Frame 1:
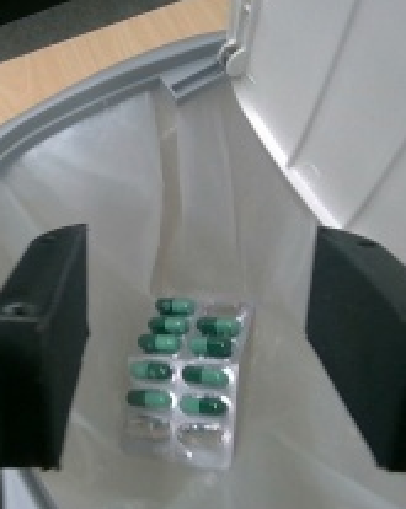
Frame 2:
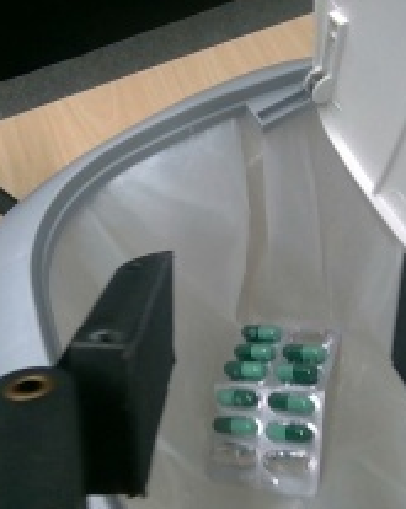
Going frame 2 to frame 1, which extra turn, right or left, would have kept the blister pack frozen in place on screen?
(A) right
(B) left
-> (B) left
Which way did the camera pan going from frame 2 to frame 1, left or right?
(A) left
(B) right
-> (B) right
